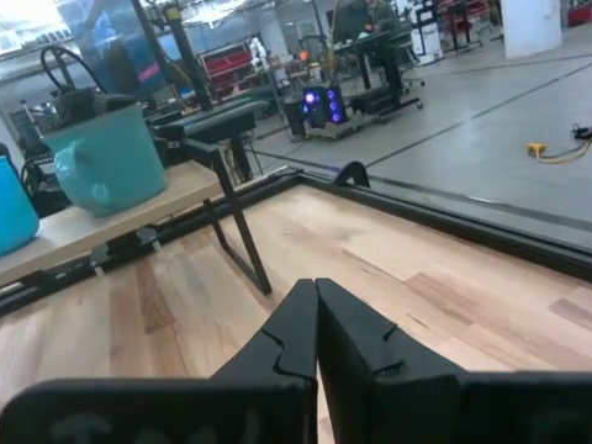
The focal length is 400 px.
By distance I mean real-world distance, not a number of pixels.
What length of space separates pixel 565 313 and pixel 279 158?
4.450 meters

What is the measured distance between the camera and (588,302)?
0.319 m

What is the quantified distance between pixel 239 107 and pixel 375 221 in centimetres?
75.5

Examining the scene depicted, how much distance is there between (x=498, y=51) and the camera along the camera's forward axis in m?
5.730

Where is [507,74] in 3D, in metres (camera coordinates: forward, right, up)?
(4.875, 2.510, 1.757)

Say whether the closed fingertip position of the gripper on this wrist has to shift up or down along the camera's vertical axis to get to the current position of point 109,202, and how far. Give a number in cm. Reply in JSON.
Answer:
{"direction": "up", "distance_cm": 3.9}

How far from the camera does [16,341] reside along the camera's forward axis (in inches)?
21.43

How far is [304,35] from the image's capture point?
188.95 inches

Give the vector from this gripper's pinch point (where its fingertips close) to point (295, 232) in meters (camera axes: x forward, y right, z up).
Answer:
(0.497, -0.007, 0.003)

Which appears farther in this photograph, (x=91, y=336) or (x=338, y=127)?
(x=338, y=127)

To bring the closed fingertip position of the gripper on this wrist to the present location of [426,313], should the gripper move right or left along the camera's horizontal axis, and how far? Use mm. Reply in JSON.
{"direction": "right", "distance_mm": 110}

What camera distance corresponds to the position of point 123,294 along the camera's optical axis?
1.903 ft

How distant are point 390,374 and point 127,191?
0.398 m

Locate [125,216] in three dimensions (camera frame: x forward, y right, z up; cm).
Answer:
(38.8, -17.0, 0.6)

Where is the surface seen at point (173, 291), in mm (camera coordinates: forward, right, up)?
(541, -169, -96)

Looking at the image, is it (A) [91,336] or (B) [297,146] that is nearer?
(A) [91,336]

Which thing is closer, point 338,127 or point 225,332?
point 225,332

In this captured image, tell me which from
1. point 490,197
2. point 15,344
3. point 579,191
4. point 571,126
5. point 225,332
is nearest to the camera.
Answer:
point 225,332

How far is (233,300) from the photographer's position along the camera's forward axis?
18.68 inches

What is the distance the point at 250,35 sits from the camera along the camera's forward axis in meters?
4.785

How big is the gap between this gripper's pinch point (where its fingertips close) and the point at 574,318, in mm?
289

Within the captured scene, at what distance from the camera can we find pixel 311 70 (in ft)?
16.063

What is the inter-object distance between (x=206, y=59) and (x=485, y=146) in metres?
3.358

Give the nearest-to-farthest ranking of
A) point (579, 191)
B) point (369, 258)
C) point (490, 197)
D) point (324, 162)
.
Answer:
point (369, 258), point (579, 191), point (490, 197), point (324, 162)

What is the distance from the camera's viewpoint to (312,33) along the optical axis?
4.802 m

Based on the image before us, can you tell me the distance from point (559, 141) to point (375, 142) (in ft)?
5.332

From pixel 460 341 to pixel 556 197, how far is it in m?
2.215
